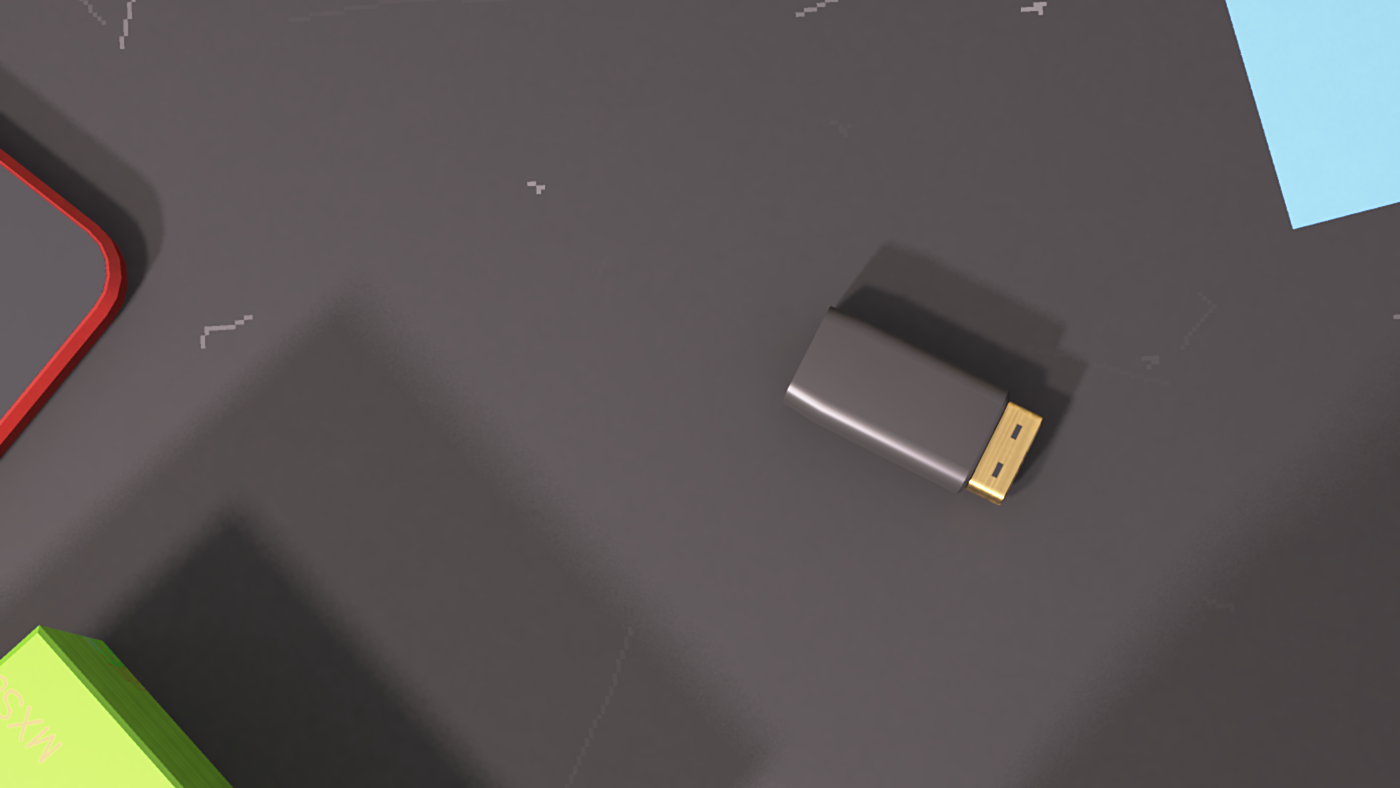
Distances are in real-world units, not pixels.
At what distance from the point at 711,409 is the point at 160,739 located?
99 millimetres

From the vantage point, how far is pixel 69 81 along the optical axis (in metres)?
0.45

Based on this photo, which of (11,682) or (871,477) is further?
(871,477)

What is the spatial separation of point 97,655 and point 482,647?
0.191ft

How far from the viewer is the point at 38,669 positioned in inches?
15.37

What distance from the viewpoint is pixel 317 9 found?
44.9cm

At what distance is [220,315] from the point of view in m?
0.44

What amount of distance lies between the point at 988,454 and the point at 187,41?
14.3 centimetres

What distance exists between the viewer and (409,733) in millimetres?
433

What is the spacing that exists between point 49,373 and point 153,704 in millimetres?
53

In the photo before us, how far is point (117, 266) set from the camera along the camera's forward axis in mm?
436

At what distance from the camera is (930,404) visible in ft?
1.41

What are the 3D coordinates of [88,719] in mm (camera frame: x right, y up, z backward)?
(-85, -45, -390)

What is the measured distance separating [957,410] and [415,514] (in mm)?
85

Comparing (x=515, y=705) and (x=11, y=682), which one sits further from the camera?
(x=515, y=705)

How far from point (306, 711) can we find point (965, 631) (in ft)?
0.34

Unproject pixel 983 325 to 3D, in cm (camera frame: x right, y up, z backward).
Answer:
(4.4, 1.1, -44.2)

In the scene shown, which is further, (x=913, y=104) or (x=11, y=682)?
(x=913, y=104)

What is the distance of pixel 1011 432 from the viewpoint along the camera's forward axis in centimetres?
43.1

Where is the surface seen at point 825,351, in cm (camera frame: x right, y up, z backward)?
(1.9, 0.6, -43.0)

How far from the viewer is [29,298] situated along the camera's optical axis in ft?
1.42
